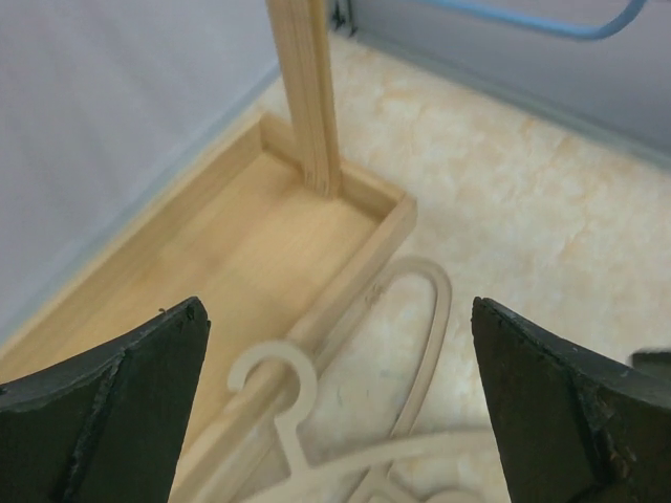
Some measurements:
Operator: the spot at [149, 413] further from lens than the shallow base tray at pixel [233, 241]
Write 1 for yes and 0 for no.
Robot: 0
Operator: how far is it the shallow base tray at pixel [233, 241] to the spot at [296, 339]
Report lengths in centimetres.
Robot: Around 16.5 cm.
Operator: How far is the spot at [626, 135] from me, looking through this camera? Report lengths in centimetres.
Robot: Looks like 54.7 cm.
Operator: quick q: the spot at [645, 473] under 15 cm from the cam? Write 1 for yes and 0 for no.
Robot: 1
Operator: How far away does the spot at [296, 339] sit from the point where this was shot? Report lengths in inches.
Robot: 16.3 in from the camera.
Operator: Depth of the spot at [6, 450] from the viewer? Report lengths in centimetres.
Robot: I'd say 6.1 cm.
